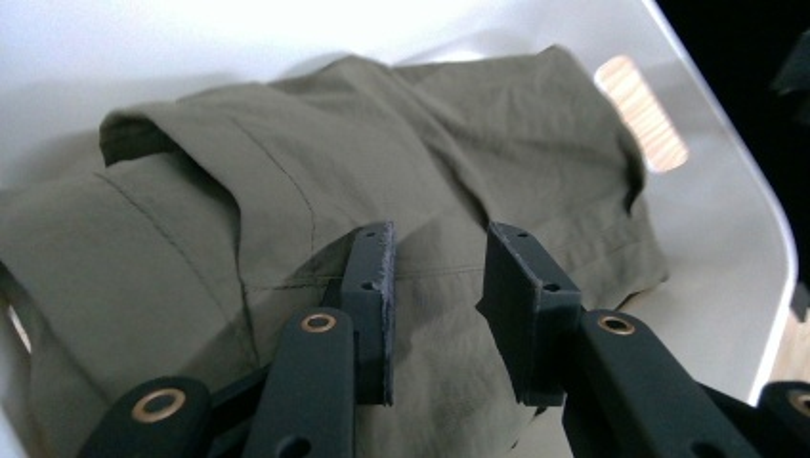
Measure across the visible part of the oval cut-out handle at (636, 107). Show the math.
Real size ≈ 7.0 cm
Edge pixels: (607, 60), (673, 167)
Size in pixels = √((673 - 607)² + (167 - 60)²) = 126 px
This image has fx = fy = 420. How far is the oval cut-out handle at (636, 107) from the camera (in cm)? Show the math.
Depth = focal length · real size / size in pixels = 420 · 7.0 / 126 = 23.3 cm
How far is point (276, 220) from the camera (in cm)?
7.9
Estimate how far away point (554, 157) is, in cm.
21.0
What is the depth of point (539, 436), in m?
0.17
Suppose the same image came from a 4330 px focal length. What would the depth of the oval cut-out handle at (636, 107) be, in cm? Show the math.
Depth = focal length · real size / size in pixels = 4330 · 7.0 / 126 = 240.6 cm
